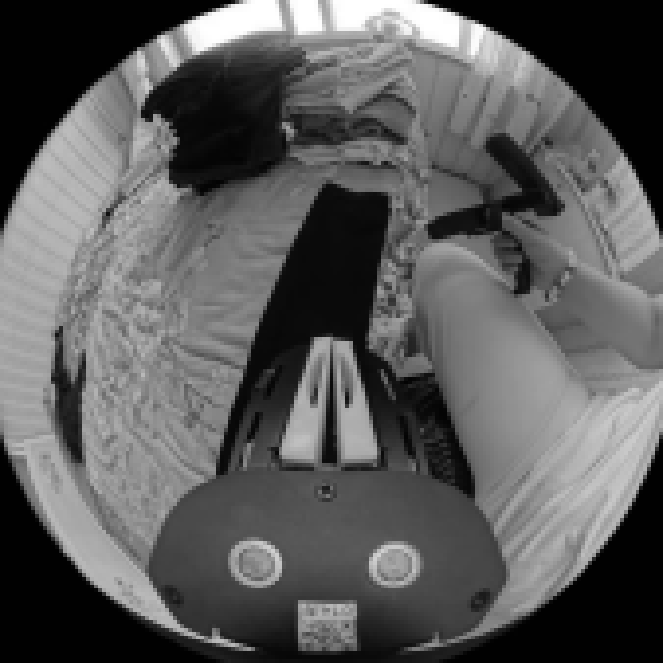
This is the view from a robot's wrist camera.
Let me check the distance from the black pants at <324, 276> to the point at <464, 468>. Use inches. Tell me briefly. Looks like 17.5 inches.
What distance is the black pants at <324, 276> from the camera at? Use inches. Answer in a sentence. The camera is 11.5 inches from the black pants at <324, 276>.
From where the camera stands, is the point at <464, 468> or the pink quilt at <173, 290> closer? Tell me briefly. The point at <464, 468>, it seems.
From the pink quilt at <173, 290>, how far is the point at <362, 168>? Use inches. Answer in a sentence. I get 19.9 inches.
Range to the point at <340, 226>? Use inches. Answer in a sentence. It's roughly 11.9 inches from the lens.
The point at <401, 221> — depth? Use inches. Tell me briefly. About 13.4 inches.
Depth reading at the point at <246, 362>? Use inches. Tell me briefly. Roughly 11.5 inches.
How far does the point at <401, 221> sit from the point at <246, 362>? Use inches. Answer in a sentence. My estimate is 15.6 inches.
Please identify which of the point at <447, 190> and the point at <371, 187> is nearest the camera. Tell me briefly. Looks like the point at <371, 187>.
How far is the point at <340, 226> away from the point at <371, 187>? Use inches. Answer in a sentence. I'd say 5.8 inches.
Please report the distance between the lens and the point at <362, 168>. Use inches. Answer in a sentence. It's about 13.5 inches away.
